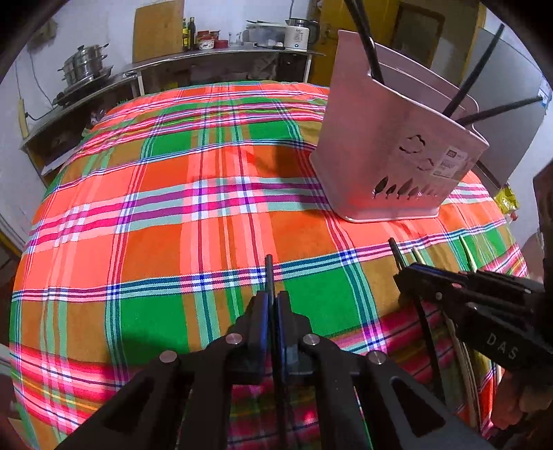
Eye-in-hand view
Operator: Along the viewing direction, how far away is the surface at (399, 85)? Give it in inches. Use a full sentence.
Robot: In camera coordinates, the surface at (399, 85) has a depth of 4.2 in.
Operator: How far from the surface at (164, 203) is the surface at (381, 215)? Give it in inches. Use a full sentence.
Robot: The Euclidean distance from the surface at (381, 215) to the surface at (164, 203) measures 7.2 in.
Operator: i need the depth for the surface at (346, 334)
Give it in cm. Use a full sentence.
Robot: The depth of the surface at (346, 334) is 11.8 cm.
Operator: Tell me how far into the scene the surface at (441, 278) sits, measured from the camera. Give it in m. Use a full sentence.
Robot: From the viewpoint of this photo, the surface at (441, 278) is 0.106 m away.
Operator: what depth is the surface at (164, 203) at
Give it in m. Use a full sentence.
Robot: The surface at (164, 203) lies at roughly 0.151 m from the camera.
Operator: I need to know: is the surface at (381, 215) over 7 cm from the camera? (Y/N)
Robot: Y
